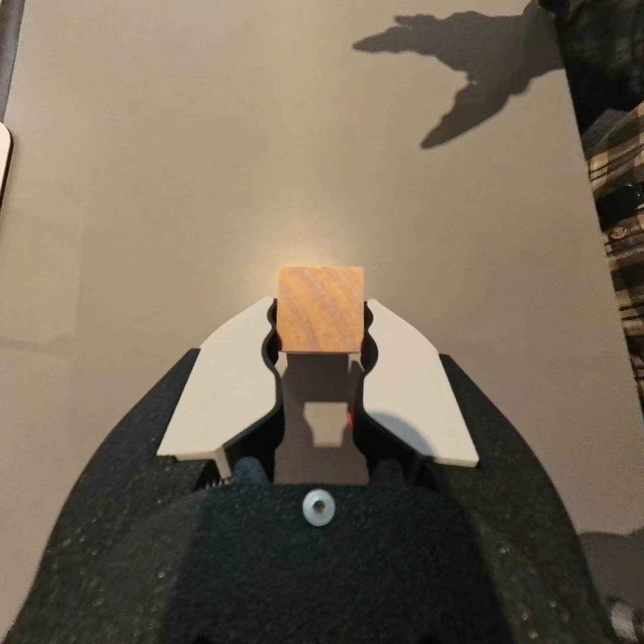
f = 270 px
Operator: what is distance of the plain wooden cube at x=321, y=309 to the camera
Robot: Around 12.0 cm
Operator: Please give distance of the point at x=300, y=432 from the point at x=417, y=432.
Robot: Around 17.5 cm
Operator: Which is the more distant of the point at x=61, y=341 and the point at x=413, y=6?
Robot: The point at x=413, y=6
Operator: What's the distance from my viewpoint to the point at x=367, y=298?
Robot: Around 24.4 cm
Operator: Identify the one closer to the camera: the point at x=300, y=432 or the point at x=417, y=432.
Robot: The point at x=417, y=432
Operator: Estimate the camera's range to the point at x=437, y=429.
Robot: Around 6.8 cm
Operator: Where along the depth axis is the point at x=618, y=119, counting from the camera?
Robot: Around 37.6 cm
